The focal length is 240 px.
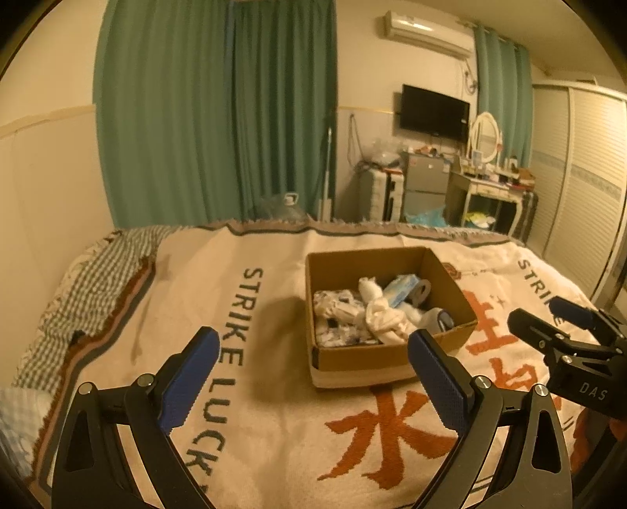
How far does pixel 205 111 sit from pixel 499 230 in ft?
9.617

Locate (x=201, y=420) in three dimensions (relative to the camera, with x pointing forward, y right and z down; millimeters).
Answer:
(258, -151, 217)

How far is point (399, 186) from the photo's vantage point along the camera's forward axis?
1.707 metres

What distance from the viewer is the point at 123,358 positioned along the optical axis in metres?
0.310

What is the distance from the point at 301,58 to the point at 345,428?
94.77 inches

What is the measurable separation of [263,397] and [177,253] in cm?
38.7

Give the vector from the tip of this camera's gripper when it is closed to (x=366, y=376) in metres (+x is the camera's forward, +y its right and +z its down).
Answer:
(0.136, 0.069, 0.104)

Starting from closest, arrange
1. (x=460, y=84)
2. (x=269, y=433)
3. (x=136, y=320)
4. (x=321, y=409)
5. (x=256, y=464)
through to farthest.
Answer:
1. (x=256, y=464)
2. (x=269, y=433)
3. (x=321, y=409)
4. (x=136, y=320)
5. (x=460, y=84)

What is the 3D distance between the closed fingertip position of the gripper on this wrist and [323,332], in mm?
199

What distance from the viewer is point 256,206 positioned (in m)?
2.265

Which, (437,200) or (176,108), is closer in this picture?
(176,108)

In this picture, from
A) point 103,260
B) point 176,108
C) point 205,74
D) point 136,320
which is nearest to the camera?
point 136,320

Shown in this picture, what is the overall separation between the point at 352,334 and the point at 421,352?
0.726 feet

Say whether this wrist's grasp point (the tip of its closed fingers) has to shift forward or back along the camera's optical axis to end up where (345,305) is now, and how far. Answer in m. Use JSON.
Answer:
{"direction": "forward", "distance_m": 0.192}

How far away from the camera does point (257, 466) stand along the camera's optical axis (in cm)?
20.5

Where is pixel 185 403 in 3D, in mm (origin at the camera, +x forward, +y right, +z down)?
(73, -48, 54)

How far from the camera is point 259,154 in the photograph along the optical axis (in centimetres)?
203.3

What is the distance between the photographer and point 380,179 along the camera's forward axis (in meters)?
1.686

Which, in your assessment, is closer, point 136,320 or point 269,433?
point 269,433

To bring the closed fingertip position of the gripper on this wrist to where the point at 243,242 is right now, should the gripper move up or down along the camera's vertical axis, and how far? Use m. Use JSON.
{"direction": "up", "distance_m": 0.087}

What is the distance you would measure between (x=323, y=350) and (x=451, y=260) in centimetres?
47.0

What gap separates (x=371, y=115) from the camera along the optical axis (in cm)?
179.4

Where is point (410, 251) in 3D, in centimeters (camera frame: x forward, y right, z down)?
(39.7, 17.4, -2.1)

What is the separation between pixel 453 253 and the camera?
1.870 feet

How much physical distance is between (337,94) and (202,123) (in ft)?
3.862

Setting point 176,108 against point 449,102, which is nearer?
point 176,108

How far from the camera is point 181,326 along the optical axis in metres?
0.350
